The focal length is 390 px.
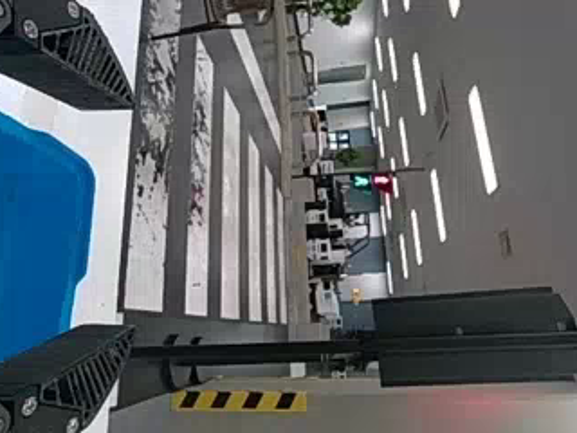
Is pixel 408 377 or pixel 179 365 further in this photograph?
pixel 179 365

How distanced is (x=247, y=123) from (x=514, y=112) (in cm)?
272.0

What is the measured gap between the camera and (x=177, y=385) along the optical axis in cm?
227.2

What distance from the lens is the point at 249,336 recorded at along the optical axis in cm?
404.5

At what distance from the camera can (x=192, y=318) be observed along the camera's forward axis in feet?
8.698

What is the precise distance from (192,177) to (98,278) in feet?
7.868

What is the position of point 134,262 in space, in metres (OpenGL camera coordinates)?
(-0.795, -0.237, -1.987)

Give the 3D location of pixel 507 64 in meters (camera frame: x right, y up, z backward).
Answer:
(1.959, 1.368, -3.538)

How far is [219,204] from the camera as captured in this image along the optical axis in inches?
134.29

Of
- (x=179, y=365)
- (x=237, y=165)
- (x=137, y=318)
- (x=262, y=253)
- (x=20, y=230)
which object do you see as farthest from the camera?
(x=262, y=253)

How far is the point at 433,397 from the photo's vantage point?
2054 millimetres

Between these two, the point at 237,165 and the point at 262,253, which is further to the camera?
the point at 262,253

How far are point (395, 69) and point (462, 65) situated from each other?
2092 millimetres

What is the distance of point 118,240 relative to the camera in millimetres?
573

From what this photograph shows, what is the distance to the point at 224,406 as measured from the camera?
85.72 inches

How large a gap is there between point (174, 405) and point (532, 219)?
3.056 m

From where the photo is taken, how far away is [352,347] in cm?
148.0

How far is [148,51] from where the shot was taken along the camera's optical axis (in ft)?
7.587

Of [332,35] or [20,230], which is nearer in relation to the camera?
[20,230]

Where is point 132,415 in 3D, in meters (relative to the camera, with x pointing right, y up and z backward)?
(-0.743, -0.949, -1.828)

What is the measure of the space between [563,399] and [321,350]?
138.3 cm

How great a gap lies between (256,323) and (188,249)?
1.954m

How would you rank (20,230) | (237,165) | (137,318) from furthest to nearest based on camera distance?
(237,165), (137,318), (20,230)
